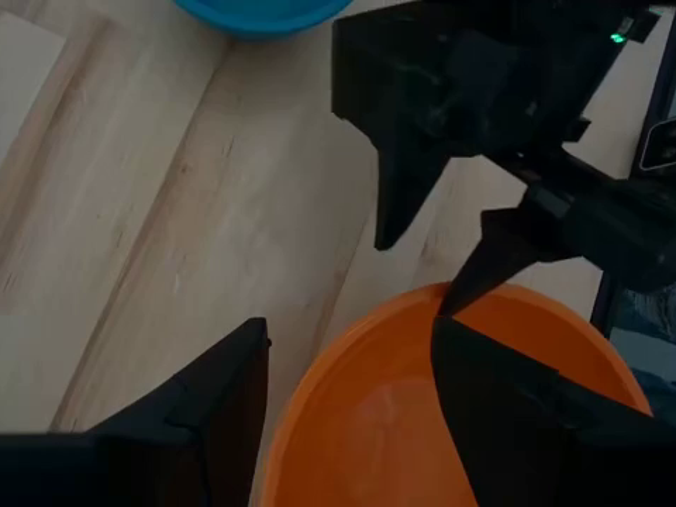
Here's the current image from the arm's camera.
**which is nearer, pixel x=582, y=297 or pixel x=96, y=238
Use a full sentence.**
Weighing pixel x=582, y=297 against pixel x=96, y=238 for camera distance, the nearer is pixel x=96, y=238.

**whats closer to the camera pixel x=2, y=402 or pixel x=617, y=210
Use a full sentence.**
Weighing pixel x=2, y=402 against pixel x=617, y=210 for camera distance, the nearer is pixel x=617, y=210.

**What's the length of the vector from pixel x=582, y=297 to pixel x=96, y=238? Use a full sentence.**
The Euclidean distance from pixel x=582, y=297 to pixel x=96, y=238 measures 35.9 centimetres.

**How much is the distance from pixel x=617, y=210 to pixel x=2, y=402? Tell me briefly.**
Straight-line distance, pixel x=617, y=210 to pixel x=2, y=402: 32.6 centimetres.

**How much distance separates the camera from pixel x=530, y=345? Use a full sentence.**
Pixel x=530, y=345 lies at roughly 27.2 centimetres from the camera.

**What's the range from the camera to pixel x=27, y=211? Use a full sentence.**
Pixel x=27, y=211 has a depth from the camera of 27.3 centimetres.

